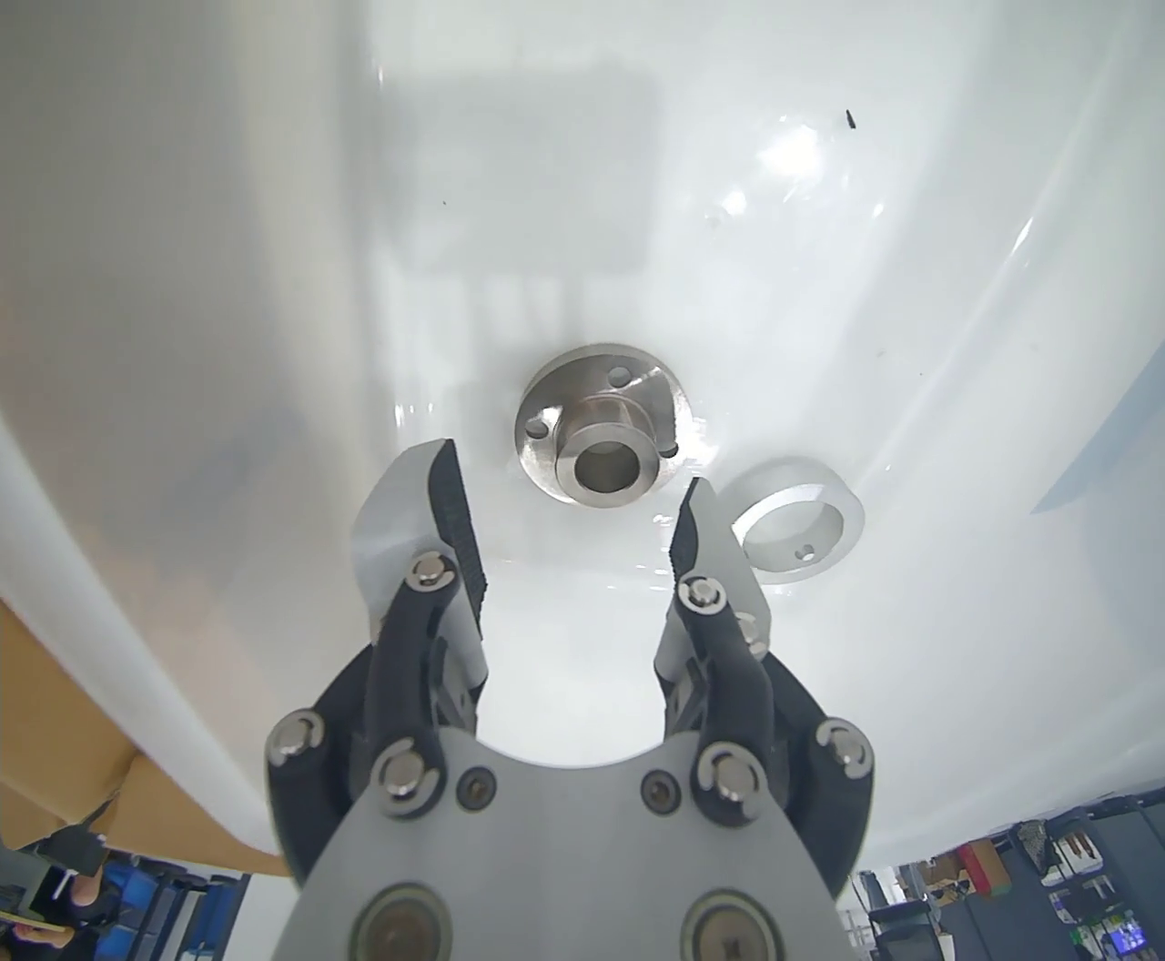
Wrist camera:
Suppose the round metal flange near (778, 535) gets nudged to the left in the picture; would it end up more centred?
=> yes
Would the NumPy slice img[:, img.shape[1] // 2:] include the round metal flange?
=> yes
